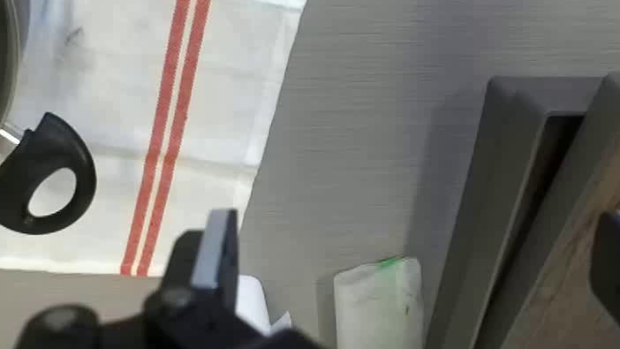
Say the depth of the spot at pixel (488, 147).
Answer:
21.1 inches
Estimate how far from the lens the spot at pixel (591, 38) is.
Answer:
21.2 inches
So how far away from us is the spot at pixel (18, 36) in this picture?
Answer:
13.6 inches
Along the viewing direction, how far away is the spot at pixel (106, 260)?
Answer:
21.7 inches
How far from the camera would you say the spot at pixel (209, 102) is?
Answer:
19.7 inches
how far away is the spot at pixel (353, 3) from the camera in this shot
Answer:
19.0 inches
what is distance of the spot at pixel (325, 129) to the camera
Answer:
20.9 inches
